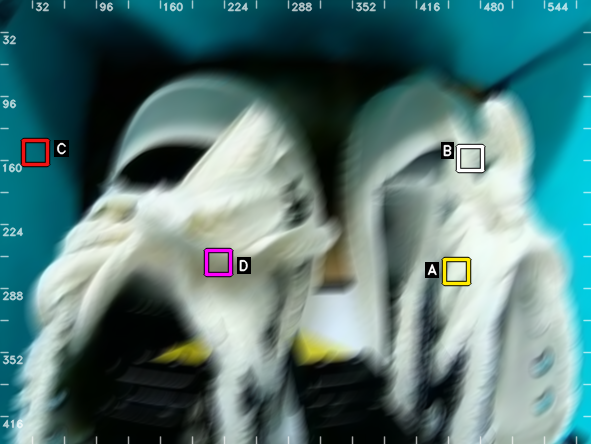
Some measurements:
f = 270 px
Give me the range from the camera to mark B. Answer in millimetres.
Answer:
Approx. 84 millimeters.
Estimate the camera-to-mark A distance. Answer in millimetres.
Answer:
Approx. 72 millimeters.
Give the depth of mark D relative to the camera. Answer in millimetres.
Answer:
Approx. 65 millimeters.
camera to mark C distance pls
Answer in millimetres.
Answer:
Approx. 67 millimeters.
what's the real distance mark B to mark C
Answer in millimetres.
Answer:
Approx. 169 millimeters.
